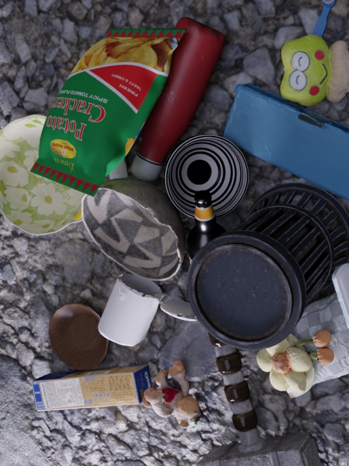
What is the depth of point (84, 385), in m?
1.02
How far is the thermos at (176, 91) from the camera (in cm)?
90.5
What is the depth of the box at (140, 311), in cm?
97.3
